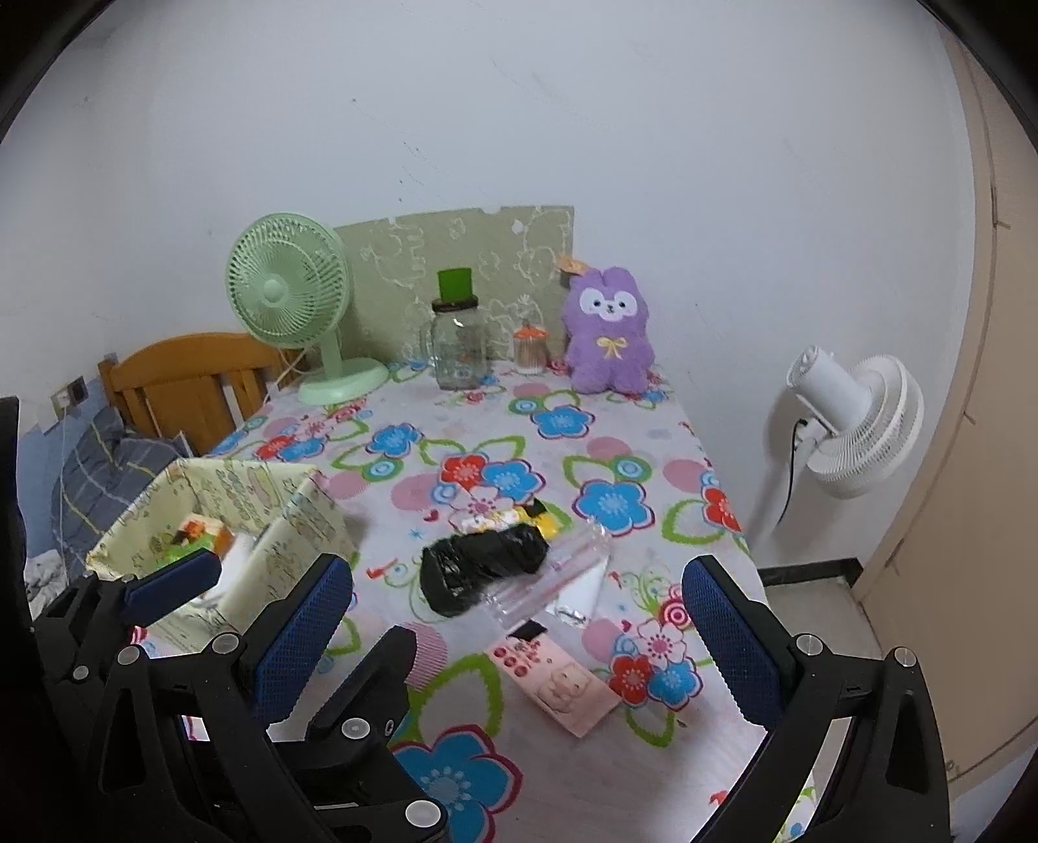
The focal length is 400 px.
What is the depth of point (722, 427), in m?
0.765
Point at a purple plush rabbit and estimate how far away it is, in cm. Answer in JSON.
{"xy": [603, 311], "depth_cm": 57.5}
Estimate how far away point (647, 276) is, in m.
0.631
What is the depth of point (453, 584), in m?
0.267
